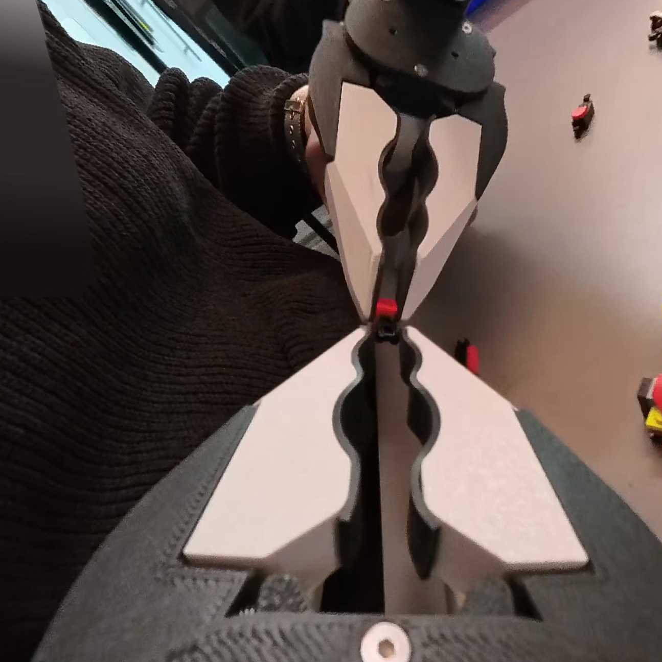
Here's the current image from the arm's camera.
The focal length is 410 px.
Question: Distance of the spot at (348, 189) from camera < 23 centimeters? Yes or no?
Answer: Yes

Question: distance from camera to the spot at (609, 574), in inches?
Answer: From the viewpoint of this photo, the spot at (609, 574) is 2.1 inches away.

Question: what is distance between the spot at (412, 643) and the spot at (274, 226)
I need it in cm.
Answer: The estimated distance from the spot at (274, 226) to the spot at (412, 643) is 35.0 centimeters.

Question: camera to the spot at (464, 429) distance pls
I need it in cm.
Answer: The spot at (464, 429) sits 8.4 centimeters from the camera.

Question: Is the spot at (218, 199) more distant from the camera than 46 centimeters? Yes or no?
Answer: No

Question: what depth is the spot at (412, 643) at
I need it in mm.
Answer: The spot at (412, 643) appears at a camera distance of 47 millimeters.

